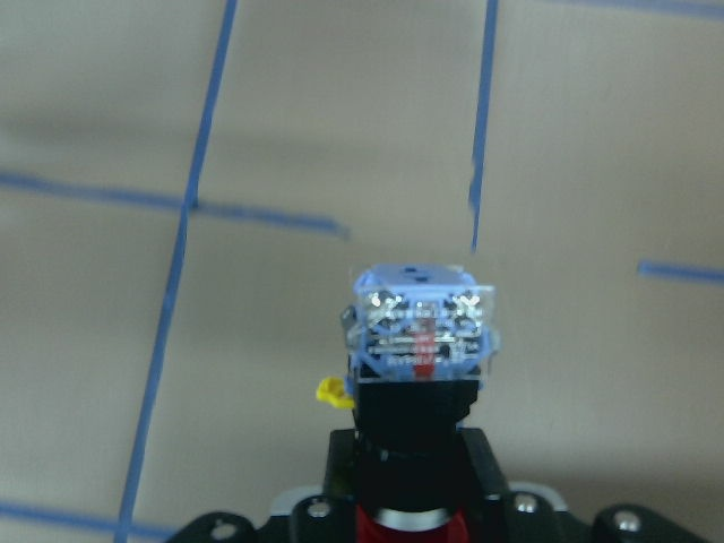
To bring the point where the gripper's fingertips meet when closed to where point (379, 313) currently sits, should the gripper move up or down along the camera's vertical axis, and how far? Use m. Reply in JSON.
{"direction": "up", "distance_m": 0.048}

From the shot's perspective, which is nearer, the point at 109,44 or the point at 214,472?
the point at 214,472

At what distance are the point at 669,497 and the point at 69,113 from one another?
584mm

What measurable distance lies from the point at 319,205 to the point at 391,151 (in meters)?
0.078

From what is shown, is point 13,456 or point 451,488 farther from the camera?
point 13,456

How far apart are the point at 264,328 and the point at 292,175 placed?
131mm

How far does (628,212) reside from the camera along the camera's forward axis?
439 mm

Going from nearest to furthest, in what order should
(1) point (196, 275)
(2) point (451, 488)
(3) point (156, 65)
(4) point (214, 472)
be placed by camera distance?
1. (2) point (451, 488)
2. (4) point (214, 472)
3. (1) point (196, 275)
4. (3) point (156, 65)

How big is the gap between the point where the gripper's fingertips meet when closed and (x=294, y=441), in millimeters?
262

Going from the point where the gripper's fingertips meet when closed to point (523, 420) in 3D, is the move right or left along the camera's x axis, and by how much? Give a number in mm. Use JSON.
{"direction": "right", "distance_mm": 110}

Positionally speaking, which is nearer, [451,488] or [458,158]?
[451,488]

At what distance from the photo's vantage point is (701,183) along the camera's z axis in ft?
1.455

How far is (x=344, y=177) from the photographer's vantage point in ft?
1.456

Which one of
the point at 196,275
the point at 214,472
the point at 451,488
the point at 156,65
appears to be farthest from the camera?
the point at 156,65

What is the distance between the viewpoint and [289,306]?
16.66 inches

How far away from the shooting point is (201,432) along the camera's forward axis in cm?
40.5

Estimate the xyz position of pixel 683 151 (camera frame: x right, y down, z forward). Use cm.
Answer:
(27.3, -10.3, 44.9)

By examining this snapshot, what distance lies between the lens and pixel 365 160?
0.446 m

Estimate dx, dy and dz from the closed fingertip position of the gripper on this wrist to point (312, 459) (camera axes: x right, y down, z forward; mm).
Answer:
(-53, 87, 240)

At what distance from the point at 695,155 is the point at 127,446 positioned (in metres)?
0.525

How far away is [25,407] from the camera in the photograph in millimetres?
411

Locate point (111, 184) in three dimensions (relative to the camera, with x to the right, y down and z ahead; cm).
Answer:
(-21.7, -7.3, 44.4)

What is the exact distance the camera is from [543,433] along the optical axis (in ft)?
1.332

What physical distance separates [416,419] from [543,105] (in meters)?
0.402

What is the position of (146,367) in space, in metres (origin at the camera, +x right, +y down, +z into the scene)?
(-0.175, 0.077, 0.415)

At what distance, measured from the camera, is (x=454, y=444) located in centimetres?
13.2

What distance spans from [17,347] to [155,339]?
112mm
